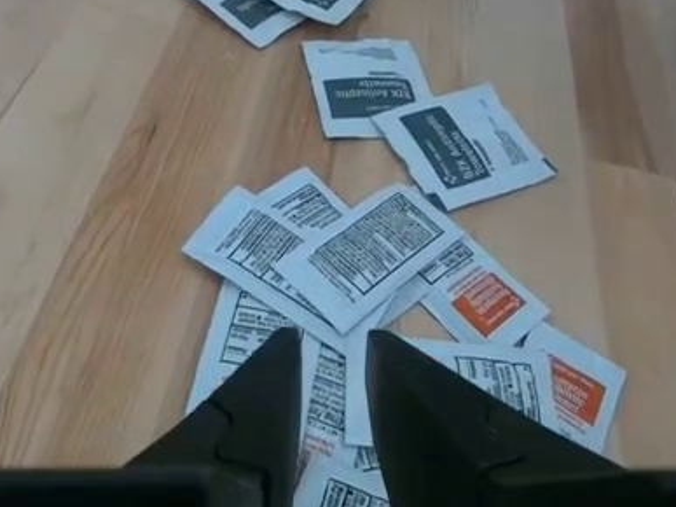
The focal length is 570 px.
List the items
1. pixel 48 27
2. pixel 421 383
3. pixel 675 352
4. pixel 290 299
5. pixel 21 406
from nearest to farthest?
pixel 421 383 → pixel 21 406 → pixel 290 299 → pixel 675 352 → pixel 48 27

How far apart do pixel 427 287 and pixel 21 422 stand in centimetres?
12.5

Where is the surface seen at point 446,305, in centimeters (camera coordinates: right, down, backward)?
(3.4, 1.6, -18.5)

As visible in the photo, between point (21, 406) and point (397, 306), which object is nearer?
point (21, 406)

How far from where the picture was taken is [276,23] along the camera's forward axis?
0.246 metres

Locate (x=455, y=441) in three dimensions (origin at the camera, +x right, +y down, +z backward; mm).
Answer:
(13, 22, -67)

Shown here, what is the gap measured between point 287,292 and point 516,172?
4.15 inches

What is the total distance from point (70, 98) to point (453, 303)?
157mm

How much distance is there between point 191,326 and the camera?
0.545ft

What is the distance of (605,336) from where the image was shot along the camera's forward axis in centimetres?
19.3

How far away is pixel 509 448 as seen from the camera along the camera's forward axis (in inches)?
2.55

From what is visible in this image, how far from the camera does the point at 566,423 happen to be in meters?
0.171

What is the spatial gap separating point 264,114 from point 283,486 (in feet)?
0.550

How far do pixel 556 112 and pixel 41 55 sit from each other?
0.697ft

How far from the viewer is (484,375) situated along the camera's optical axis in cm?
17.1

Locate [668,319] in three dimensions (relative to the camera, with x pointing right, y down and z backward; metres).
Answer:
(0.109, 0.022, -0.201)

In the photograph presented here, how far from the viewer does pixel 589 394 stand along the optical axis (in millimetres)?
178

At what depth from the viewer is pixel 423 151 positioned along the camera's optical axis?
219 millimetres

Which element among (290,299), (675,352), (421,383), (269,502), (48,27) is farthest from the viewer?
(48,27)

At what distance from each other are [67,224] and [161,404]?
6.9 cm

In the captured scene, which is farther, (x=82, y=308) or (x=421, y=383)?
(x=82, y=308)

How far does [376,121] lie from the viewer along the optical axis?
0.224 meters

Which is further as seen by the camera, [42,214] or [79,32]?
[79,32]
